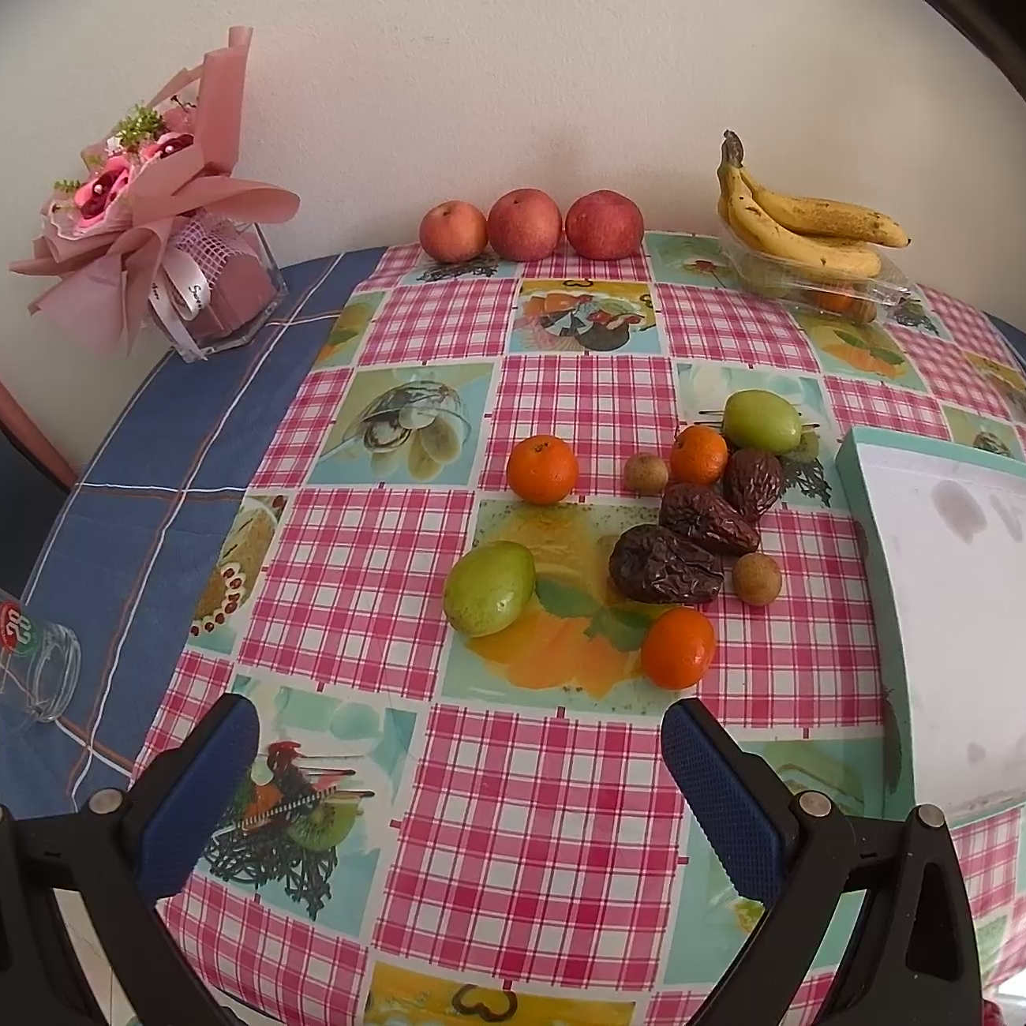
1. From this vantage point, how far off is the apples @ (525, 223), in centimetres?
approx. 37.3 centimetres
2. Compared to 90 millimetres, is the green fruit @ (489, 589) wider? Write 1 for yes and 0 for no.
0
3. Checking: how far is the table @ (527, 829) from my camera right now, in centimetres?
approx. 18.4 centimetres
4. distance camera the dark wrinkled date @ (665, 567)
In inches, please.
approx. 8.1 inches
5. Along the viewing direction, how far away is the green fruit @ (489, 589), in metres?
approx. 0.215 metres
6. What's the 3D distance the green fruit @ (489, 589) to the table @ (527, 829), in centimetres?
approx. 10.9 centimetres
